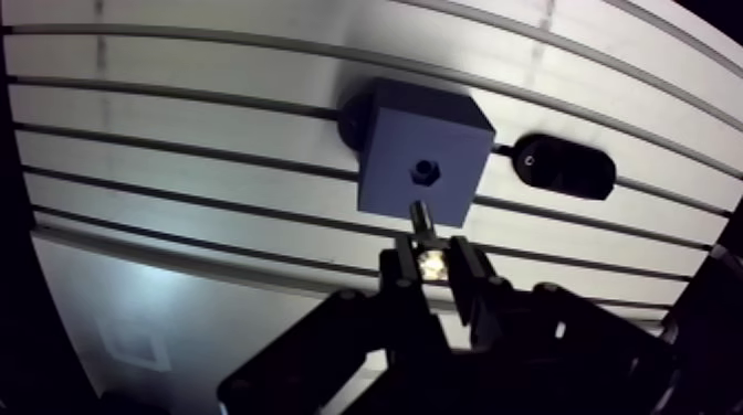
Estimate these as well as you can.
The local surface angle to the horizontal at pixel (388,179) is 1°.
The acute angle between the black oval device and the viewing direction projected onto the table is 84°.
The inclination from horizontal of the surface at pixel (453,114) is 89°.
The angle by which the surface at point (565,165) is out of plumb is 64°.
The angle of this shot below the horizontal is 57°.
